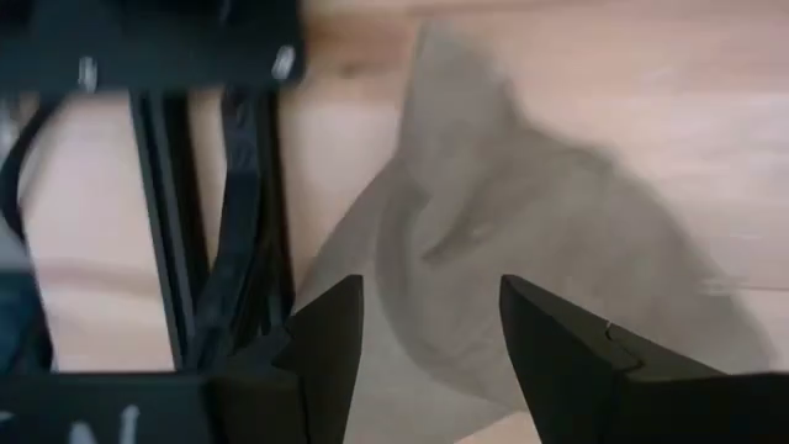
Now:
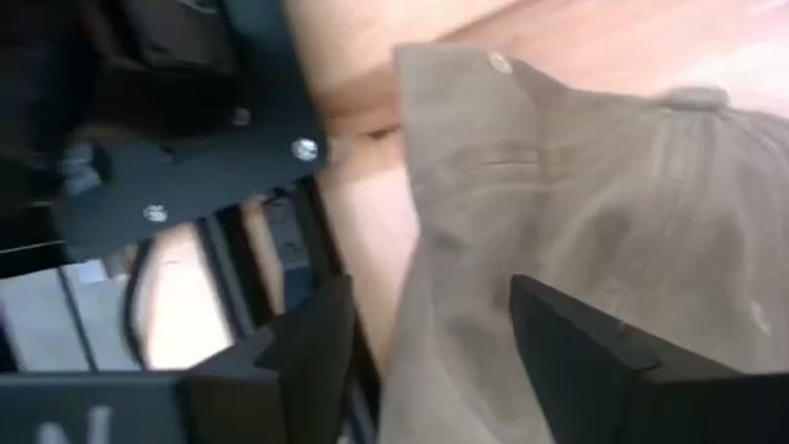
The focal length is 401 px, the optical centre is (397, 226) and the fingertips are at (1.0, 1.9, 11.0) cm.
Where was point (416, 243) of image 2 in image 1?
[369, 184]
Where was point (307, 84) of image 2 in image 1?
[299, 1]
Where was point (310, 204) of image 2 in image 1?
[268, 115]
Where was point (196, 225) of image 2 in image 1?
[136, 101]
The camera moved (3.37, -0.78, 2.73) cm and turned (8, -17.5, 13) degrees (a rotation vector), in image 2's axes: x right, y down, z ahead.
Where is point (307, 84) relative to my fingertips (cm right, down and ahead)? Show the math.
In image 1: (299, 1)
Lens distortion: small
Corrected for the turn = (299, 1) rotated by (-8, 17.5, -13) degrees = (388, 88)
Disparity in x = 388 - 307 = 81 px
Pixels from centre = 388 - 397 = -9 px
Depth = (focal length * move right - pixels from centre * move ahead) / disparity = (401 * 3.37 - (-9) * 2.73) / 81 = (1351.37 - (-24.57)) / 81 = 1375.94 / 81 = 17.0 cm
Right of the camera = (x - centre x) * depth / focal length = (307 - 397) * 17.0 / 401 = -3.8 cm
Down from the camera = (y - centre y) * depth / focal length = (84 - 226) * 17.0 / 401 = -6.0 cm
Offset = (right, down, depth) - fingertips = (-3.8, -6.0, 17.0) - (1.0, 1.9, 11.0) = (-4.8, -7.9, 6.0) cm
Is that point where the fingertips would close? no
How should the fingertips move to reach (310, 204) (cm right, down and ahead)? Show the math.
In image 1: (268, 115)
Lens distortion: small
Corrected for the turn = (268, 115) rotated by (-8, 17.5, -13) degrees = (382, 194)
Disparity in x = 382 - 310 = 72 px
Pixels from centre = 382 - 397 = -15 px
Depth = (focal length * move right - pixels from centre * move ahead) / disparity = (401 * 3.37 - (-15) * 2.73) / 72 = (1351.37 - (-40.95)) / 72 = 1392.32 / 72 = 19.3 cm
Right of the camera = (x - centre x) * depth / focal length = (310 - 397) * 19.3 / 401 = -4.2 cm
Down from the camera = (y - centre y) * depth / focal length = (204 - 226) * 19.3 / 401 = -1.1 cm
Offset = (right, down, depth) - fingertips = (-4.2, -1.1, 19.3) - (1.0, 1.9, 11.0) = (-5.2, -3.0, 8.3) cm
Is that point where the fingertips would close? no
